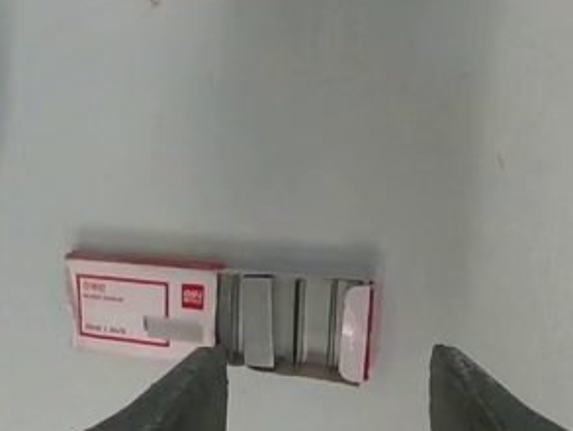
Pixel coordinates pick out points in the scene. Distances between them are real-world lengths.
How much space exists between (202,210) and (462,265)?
4.07 inches

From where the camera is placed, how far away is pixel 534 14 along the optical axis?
258 millimetres

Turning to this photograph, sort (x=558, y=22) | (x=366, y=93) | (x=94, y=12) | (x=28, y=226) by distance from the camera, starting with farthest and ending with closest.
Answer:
(x=28, y=226) > (x=94, y=12) > (x=366, y=93) > (x=558, y=22)

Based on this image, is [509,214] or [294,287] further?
[294,287]

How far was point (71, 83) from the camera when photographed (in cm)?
31.6

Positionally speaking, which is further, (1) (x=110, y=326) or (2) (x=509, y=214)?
(1) (x=110, y=326)

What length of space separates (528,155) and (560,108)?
0.02 meters

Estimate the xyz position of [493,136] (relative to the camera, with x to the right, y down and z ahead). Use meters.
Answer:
(0.073, -0.027, 0.267)

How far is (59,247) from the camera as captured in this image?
0.33 metres

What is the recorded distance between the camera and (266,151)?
0.964 feet

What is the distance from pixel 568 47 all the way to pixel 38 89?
20.6 cm

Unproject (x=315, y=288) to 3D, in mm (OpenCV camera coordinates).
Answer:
(11, 28, 290)

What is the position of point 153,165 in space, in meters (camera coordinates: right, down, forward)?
(-0.052, -0.019, 0.309)

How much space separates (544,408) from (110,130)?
200mm

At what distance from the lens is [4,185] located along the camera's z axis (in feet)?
1.09

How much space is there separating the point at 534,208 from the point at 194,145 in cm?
13.1

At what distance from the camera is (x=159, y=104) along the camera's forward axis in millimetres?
305

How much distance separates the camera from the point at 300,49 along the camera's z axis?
285mm

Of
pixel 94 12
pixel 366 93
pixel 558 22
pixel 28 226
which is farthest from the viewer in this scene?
pixel 28 226

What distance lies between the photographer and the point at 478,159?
0.27 metres

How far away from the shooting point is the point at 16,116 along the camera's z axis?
326 millimetres

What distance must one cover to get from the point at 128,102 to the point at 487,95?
0.14 metres

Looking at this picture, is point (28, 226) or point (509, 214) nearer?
point (509, 214)
